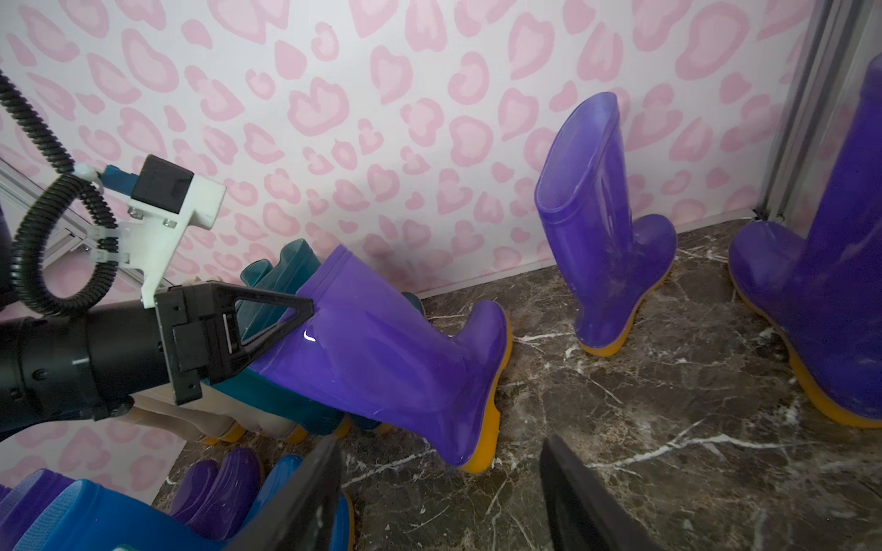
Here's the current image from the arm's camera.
In this wrist-cam shot, is the corner purple boot @ (613, 257) right of the fingers? Return JSON.
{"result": true}
Estimate the distance between the camera and the corner purple boot @ (613, 257). (in m) No need to be exact. Return JSON.
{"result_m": 0.34}
